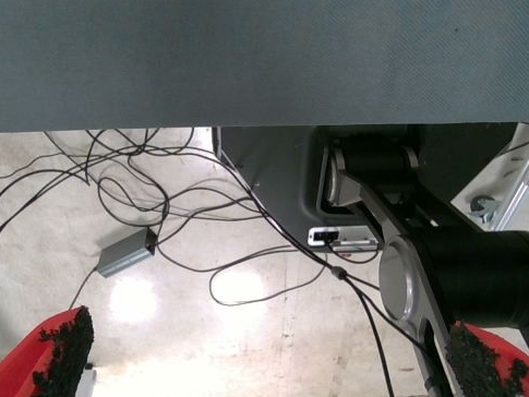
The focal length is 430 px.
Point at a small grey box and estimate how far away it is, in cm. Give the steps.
Location: (121, 254)
Edges: (97, 266), (156, 238)
Span in the image = √((156 − 97)² + (266 − 238)²) = 65 px
Actual span ≈ 21.6 cm
Distance from the camera = focal length × actual span ÷ span in the image = 430 × 21.6 ÷ 65 = 142.9 cm
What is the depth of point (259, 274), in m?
1.561
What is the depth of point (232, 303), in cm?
167.1
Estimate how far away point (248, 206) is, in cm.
134.3
